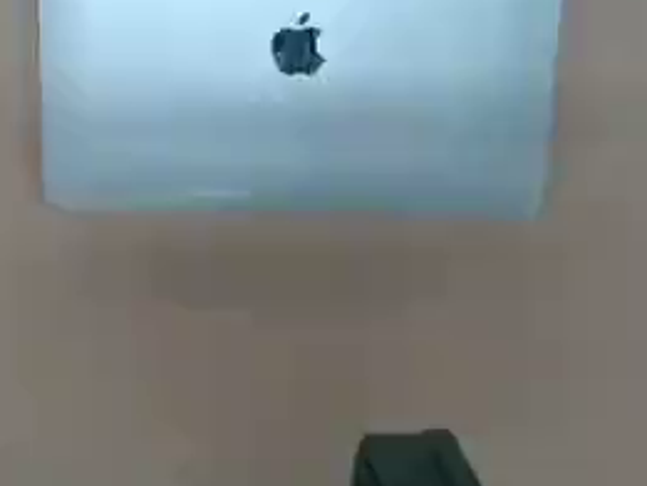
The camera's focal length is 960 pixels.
Query: Distance between the spot at (83, 420) and the laptop at (303, 33) please
Use millimeters. Digits only.
Result: 295
Query: Along the viewing direction, how far away is the laptop at (303, 33) in millimeters? Digits only.
Result: 560
Query: Now find how far the spot at (117, 313) is from the spot at (296, 117). Use millimeters. Digits only.
Result: 173
Query: How far do you reckon the spot at (164, 410) is from the spot at (154, 353) in millimeters? Digits only.
Result: 41
Query: How far is the spot at (199, 177) from the spot at (333, 472) in millimeters? Digits only.
Result: 223
Query: Tell me how far into the scene the spot at (164, 410) sits, measured from the camera. Use millimeters. Digits only.
Result: 641
Query: How far away does the spot at (83, 420) sit from the point where this was shot in millimeters? Digits only.
Result: 640
Query: What depth does the camera see the spot at (333, 472) at in millimeters? Digits only.
Result: 662
